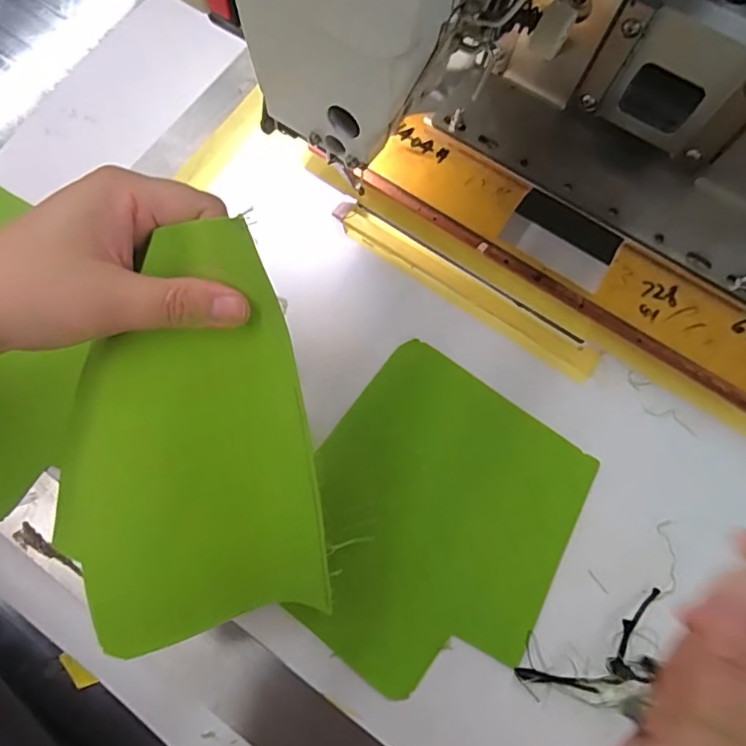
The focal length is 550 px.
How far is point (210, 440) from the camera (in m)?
0.22
